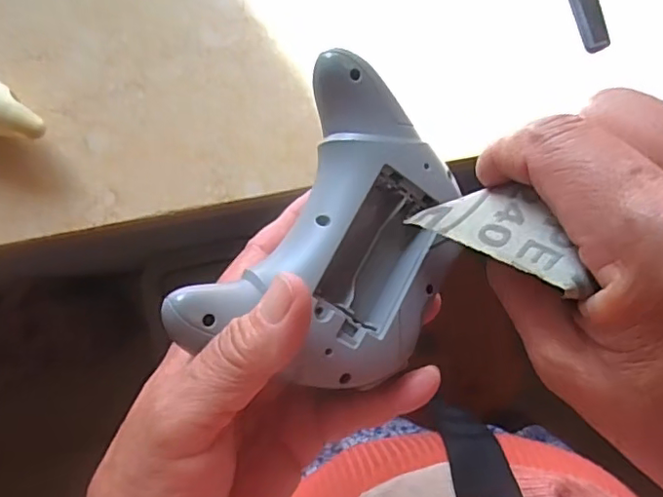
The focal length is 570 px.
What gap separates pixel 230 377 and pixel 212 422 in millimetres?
16

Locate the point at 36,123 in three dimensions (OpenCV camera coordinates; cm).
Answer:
(-15.8, -6.7, 30.7)

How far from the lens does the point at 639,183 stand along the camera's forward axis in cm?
12.9

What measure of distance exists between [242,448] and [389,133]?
0.138 meters

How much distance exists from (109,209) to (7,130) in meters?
0.065

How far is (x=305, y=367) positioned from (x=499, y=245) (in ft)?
0.290

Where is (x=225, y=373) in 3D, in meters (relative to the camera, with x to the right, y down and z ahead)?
(-0.034, 0.040, 0.183)

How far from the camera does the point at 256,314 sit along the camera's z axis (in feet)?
0.616

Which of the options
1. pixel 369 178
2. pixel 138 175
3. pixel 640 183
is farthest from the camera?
pixel 138 175

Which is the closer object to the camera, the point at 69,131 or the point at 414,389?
the point at 414,389

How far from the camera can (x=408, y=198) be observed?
234mm

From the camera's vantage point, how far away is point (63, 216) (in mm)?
329

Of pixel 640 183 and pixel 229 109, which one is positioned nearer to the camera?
pixel 640 183

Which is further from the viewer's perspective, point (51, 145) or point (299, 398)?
point (51, 145)

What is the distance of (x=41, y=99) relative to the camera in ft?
1.075

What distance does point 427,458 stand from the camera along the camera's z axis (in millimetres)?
320

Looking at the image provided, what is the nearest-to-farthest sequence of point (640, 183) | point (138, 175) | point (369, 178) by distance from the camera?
point (640, 183) < point (369, 178) < point (138, 175)

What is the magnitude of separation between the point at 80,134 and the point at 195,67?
7.7 cm

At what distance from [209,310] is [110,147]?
18.0 cm

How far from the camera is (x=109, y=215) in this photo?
0.332 meters

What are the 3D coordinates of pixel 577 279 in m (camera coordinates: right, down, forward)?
(0.060, 0.008, 0.140)

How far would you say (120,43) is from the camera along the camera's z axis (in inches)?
13.24

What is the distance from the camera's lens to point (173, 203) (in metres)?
0.336
